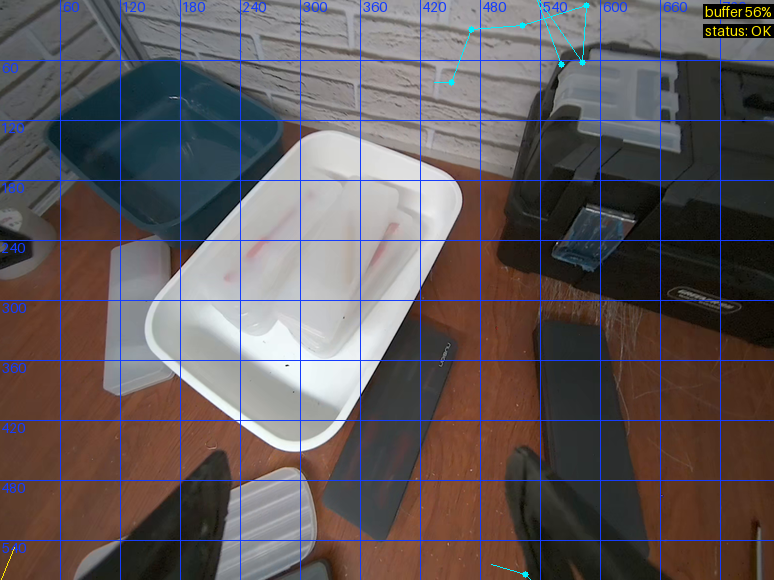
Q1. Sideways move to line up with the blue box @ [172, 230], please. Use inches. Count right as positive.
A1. -10.3

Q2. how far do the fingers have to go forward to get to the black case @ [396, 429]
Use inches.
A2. 6.9

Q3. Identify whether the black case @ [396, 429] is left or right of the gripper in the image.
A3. right

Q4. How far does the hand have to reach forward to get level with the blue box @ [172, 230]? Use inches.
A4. 13.6

